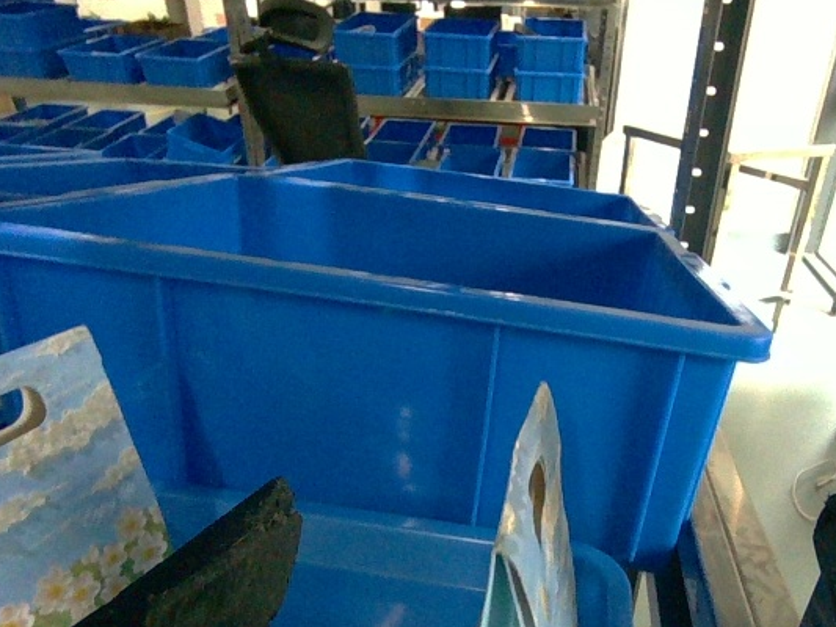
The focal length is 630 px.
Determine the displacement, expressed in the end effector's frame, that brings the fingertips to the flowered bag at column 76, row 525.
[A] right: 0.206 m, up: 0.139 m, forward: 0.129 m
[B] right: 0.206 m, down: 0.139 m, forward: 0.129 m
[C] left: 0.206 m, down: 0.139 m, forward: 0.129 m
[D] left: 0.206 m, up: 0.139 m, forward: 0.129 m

C

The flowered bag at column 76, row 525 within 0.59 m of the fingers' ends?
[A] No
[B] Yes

B

